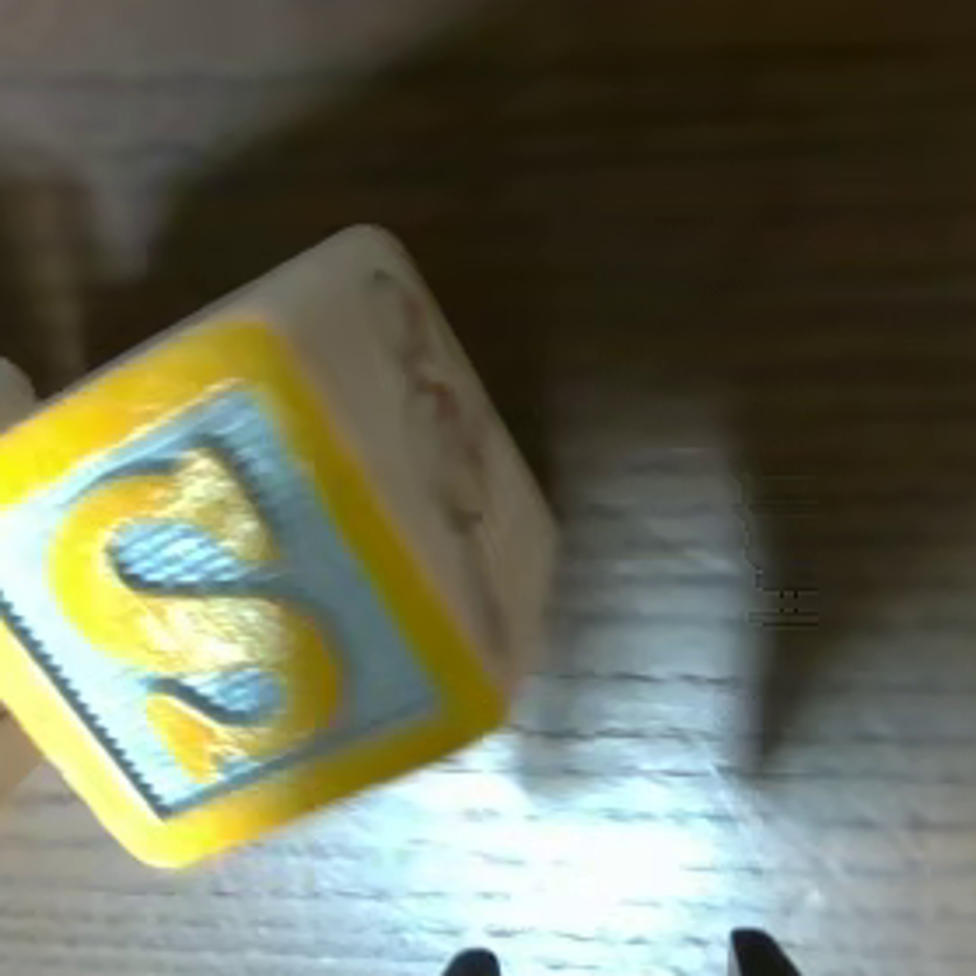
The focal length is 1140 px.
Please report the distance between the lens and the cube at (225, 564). 6.8 cm
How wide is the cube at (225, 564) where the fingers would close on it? 3.9 cm
